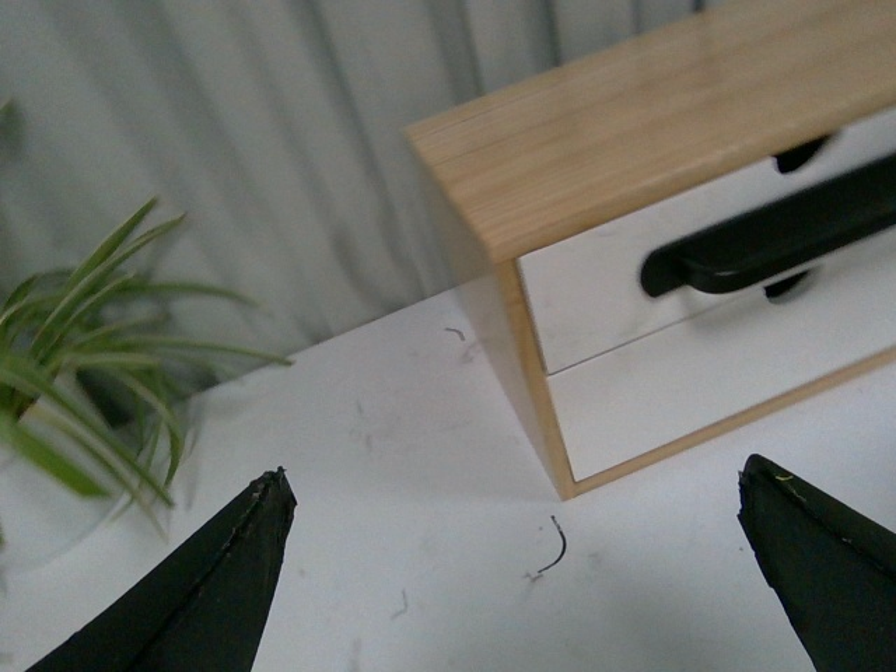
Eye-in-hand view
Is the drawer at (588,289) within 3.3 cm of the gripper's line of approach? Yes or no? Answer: no
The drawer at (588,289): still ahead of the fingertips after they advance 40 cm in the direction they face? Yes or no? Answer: no
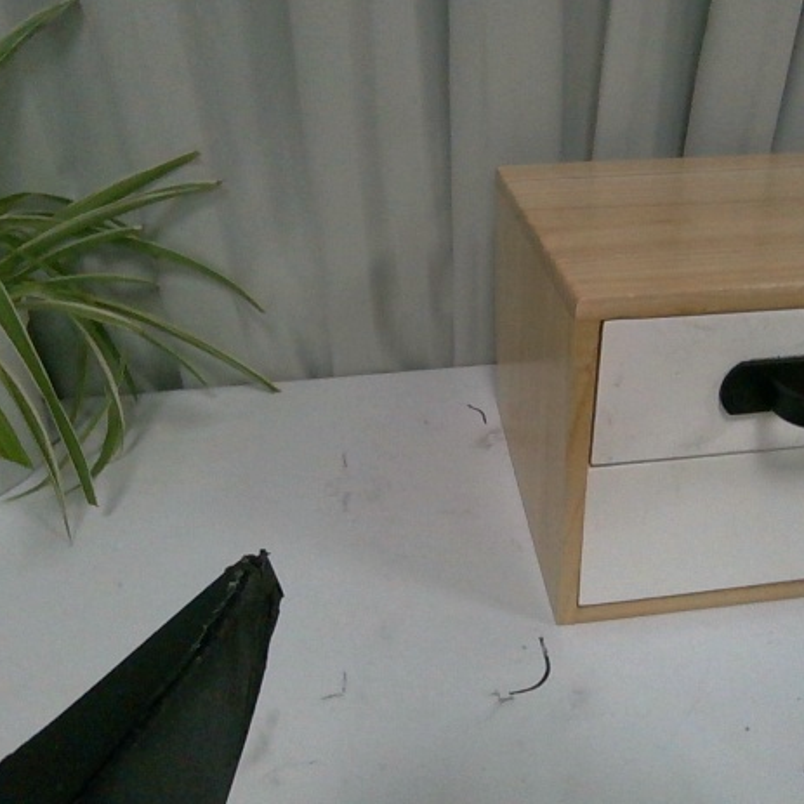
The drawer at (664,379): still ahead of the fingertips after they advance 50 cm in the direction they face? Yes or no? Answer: no
